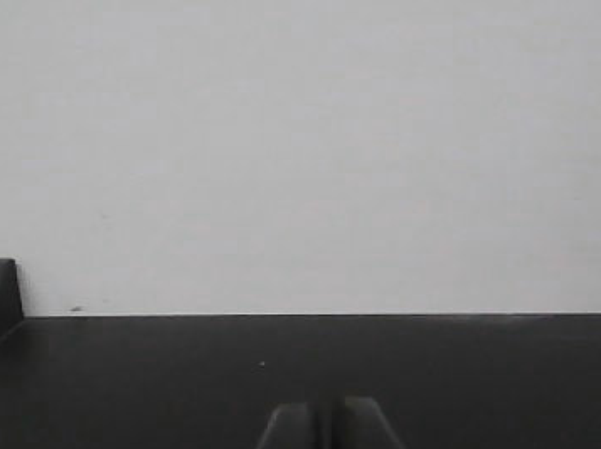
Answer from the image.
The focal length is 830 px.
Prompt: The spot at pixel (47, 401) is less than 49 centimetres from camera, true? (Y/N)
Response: N

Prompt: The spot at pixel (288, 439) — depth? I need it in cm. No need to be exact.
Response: About 11 centimetres from the camera.

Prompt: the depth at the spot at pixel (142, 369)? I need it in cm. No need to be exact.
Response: It's roughly 77 centimetres from the lens.

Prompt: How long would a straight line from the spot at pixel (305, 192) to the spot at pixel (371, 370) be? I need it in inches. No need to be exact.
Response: They're about 8 inches apart.

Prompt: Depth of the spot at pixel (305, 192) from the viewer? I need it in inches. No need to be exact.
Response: About 34 inches from the camera.

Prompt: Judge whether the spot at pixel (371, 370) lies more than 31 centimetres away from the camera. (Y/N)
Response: Y

